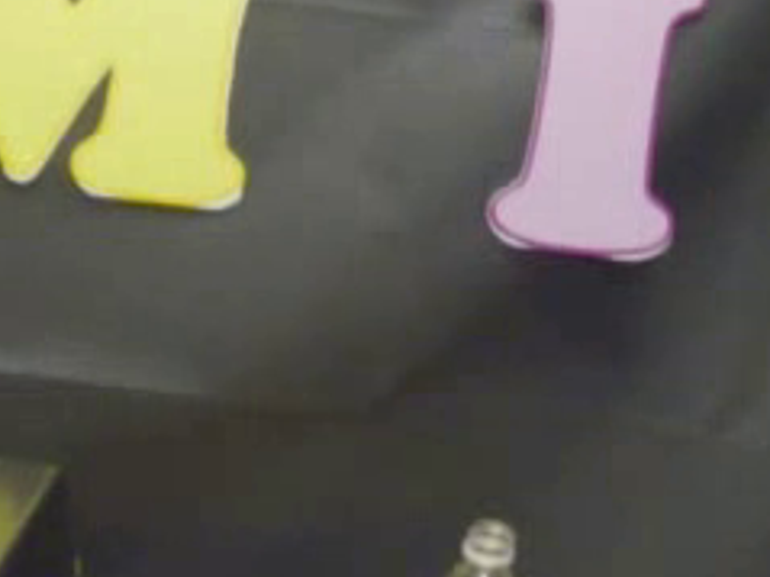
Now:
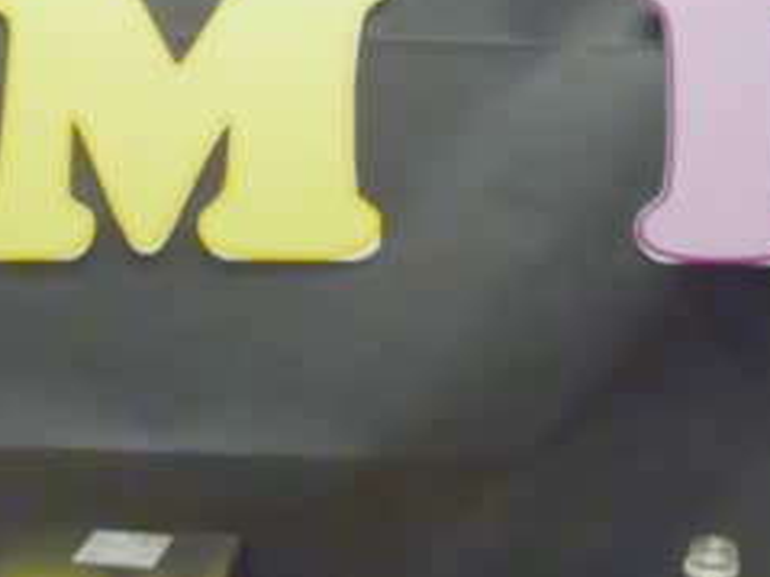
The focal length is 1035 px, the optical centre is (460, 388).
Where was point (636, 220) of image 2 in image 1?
[491, 201]
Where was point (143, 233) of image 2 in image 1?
[18, 163]
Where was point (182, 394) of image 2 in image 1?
[34, 325]
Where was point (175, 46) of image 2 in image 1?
out of view
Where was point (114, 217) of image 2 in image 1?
out of view
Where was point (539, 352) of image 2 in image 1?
[377, 318]
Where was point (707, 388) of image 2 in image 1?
[537, 370]
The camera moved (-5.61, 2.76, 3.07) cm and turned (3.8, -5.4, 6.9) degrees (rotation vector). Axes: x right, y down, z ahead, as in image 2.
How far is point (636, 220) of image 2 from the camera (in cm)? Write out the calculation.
In image 1: (491, 201)
Lens distortion: too large to triangulate
Depth by eye ≈ 81.6 cm
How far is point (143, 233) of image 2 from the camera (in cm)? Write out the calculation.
In image 1: (18, 163)
Lens distortion: too large to triangulate
Depth by eye ≈ 79.7 cm
